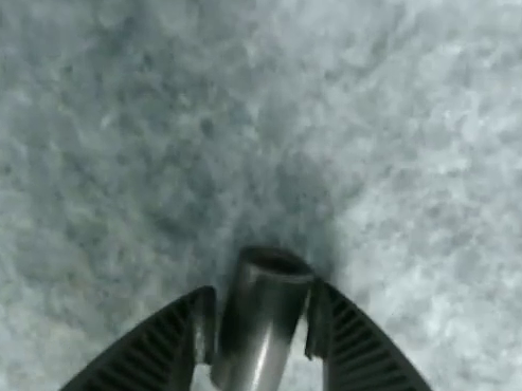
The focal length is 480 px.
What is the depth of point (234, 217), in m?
0.115
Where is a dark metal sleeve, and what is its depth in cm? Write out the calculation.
Location: (262, 320)
Edge pixels: (223, 312), (294, 334)
Apparent span = √((294 − 223)² + (334 − 312)²) = 74 px
Actual span ≈ 1.8 cm
Depth = focal length × actual span ÷ apparent span = 480 × 1.8 ÷ 74 = 11.7 cm
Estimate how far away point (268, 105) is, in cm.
10.7
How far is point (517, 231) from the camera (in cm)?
11.1
